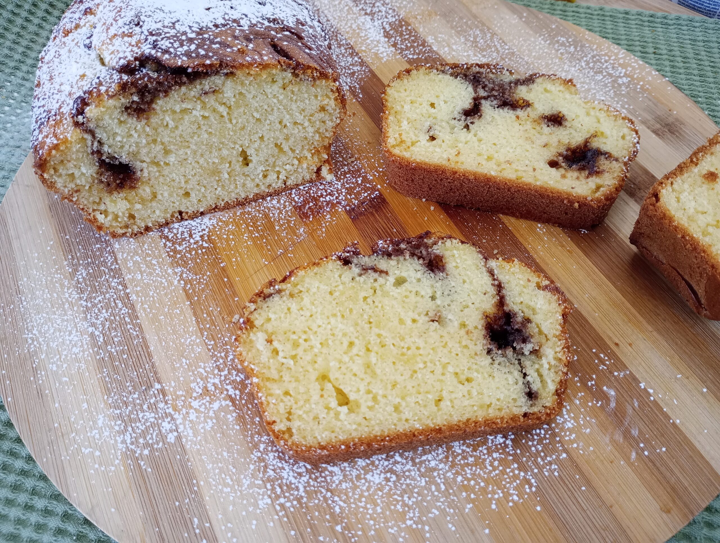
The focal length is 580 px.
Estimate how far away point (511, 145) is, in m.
0.238
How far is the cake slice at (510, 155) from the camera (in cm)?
24.8
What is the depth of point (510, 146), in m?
0.238
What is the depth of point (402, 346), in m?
0.191
